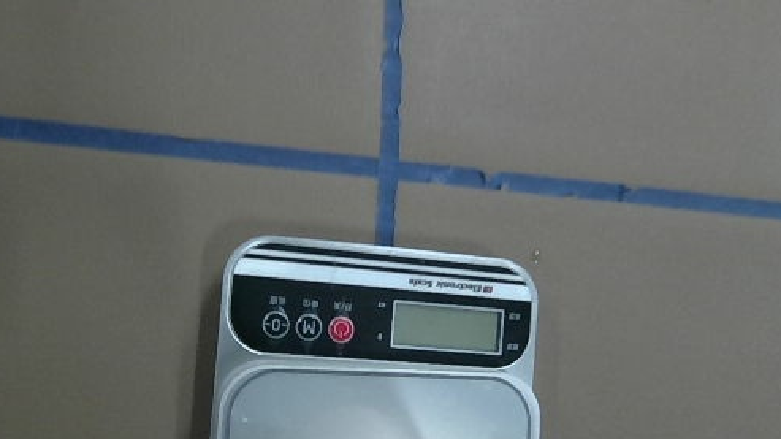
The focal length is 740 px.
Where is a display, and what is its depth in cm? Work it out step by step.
Location: (423, 324)
Edges: (394, 323), (501, 330)
Size in pixels = √((501 - 394)² + (330 - 323)²) = 107 px
True size ≈ 5.3 cm
Depth = focal length · true size / size in pixels = 740 · 5.3 / 107 = 36.7 cm
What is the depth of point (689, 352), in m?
0.402
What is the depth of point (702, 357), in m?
0.403
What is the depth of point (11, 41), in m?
0.323
